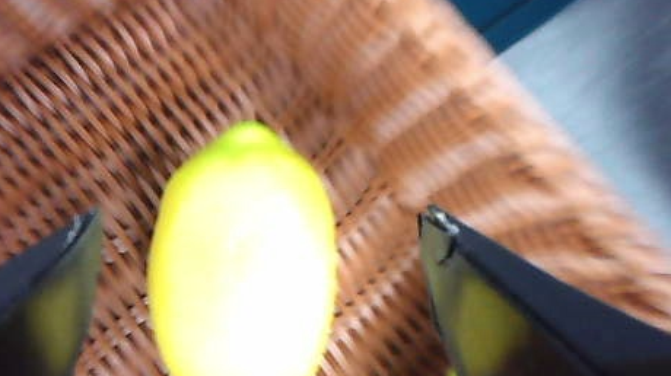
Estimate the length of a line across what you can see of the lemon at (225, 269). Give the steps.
True span ~ 5.4 cm
Edges: (148, 269), (334, 269)
Span in pixels = 334 - 148 = 186 px
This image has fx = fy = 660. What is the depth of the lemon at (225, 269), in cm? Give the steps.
Distance from the camera = focal length * true span / span in pixels = 660 * 5.4 / 186 = 19.2 cm
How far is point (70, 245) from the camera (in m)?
0.11
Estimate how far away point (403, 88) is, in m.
0.21
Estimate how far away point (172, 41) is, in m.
0.25
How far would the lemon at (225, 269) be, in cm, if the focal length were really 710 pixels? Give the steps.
Distance from the camera = focal length * true span / span in pixels = 710 * 5.4 / 186 = 20.6 cm
